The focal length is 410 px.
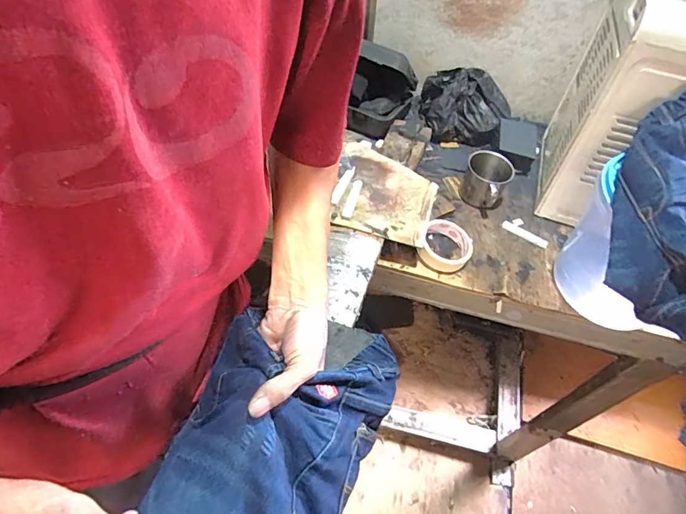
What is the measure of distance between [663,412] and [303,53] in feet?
5.55

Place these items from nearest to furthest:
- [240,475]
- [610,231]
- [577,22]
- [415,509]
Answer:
1. [240,475]
2. [610,231]
3. [577,22]
4. [415,509]

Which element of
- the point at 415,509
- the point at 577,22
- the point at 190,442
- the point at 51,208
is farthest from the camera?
the point at 415,509

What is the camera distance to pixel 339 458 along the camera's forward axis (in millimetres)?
403

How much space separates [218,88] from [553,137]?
743 mm

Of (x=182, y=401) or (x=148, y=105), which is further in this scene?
(x=182, y=401)

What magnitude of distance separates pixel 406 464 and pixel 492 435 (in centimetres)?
29.4

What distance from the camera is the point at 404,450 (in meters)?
1.30

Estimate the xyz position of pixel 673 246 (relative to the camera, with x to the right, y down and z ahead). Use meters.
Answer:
(0.359, -0.011, 0.419)

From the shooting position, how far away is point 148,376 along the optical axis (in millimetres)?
380

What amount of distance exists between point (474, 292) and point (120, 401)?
49.6cm

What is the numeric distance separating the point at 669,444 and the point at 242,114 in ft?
5.61

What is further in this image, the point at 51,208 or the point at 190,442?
the point at 190,442

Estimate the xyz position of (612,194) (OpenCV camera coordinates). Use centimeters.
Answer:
(34.7, -8.0, 50.2)

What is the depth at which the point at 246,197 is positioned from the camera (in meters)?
0.35

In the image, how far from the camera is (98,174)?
23.0 cm

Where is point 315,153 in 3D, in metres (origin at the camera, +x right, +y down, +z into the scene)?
(-0.028, -0.109, 0.436)

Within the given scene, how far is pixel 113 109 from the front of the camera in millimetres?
212

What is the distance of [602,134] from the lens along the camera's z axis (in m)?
0.62

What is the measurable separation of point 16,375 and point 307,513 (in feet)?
0.86

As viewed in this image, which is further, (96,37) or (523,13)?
(523,13)

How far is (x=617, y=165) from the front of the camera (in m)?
0.54

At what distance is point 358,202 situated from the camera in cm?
67.0
